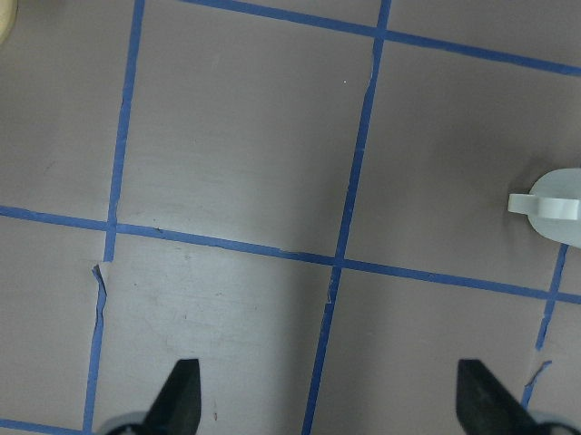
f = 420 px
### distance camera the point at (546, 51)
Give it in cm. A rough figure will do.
approximately 43 cm

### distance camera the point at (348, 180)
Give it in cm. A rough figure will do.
approximately 44 cm

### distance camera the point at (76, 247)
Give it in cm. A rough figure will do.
approximately 44 cm

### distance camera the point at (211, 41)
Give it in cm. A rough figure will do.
approximately 42 cm

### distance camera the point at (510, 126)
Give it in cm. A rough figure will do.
approximately 44 cm

